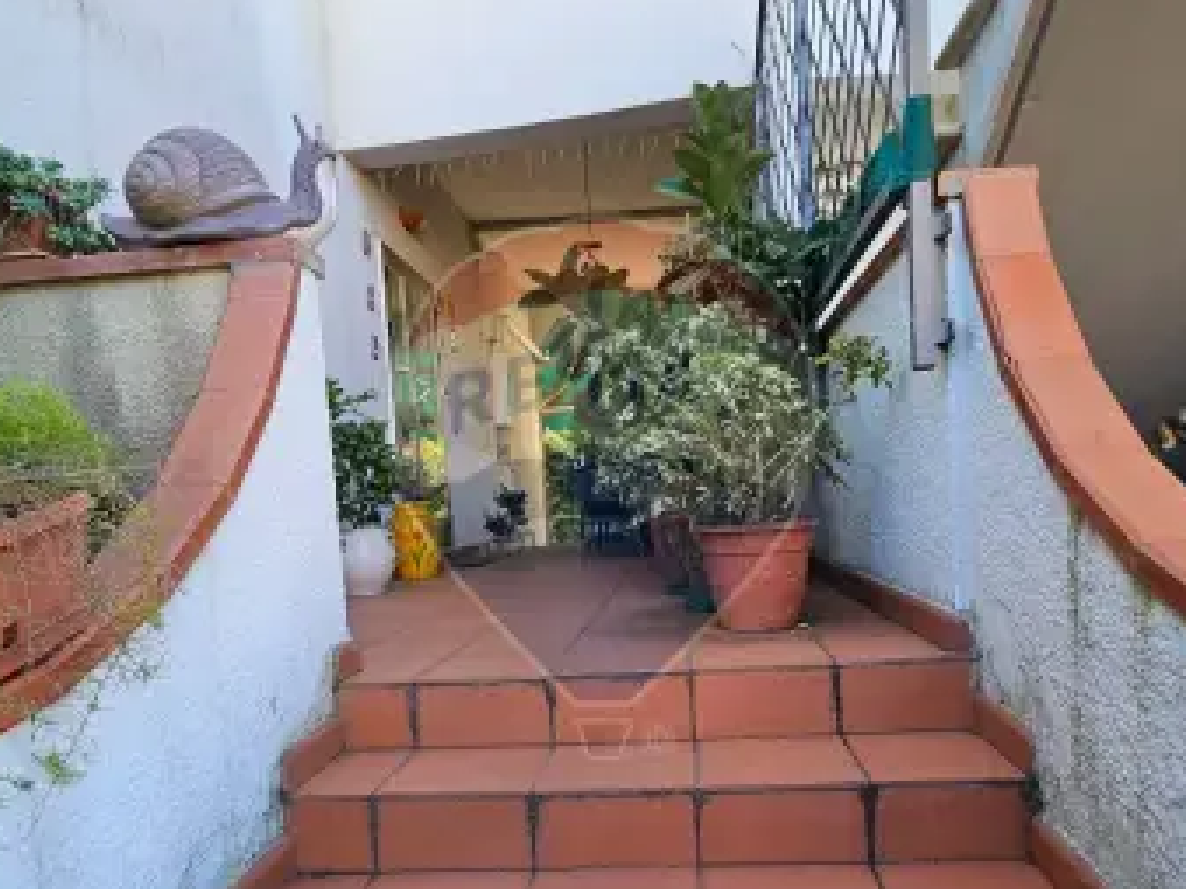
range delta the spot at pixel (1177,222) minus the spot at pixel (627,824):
122 cm
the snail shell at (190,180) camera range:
234 cm
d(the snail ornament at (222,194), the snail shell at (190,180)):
6 cm
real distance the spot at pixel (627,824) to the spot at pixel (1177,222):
246 cm
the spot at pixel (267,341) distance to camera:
221 cm
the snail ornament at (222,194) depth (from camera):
237 cm
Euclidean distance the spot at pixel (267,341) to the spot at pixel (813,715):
127 cm
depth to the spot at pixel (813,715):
239 cm
